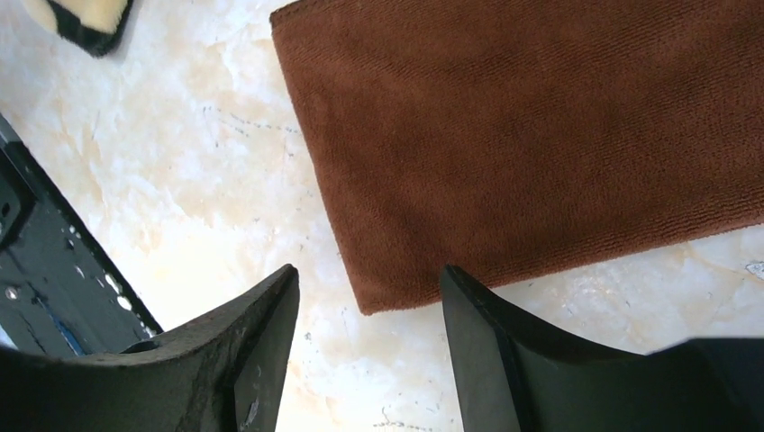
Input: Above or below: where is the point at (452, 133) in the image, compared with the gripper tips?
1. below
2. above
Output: 2. above
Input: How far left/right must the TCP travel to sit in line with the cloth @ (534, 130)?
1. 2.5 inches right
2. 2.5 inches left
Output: 1. 2.5 inches right
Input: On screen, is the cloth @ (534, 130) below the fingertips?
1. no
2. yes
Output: 1. no
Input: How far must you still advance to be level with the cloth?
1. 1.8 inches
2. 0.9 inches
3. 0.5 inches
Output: 1. 1.8 inches
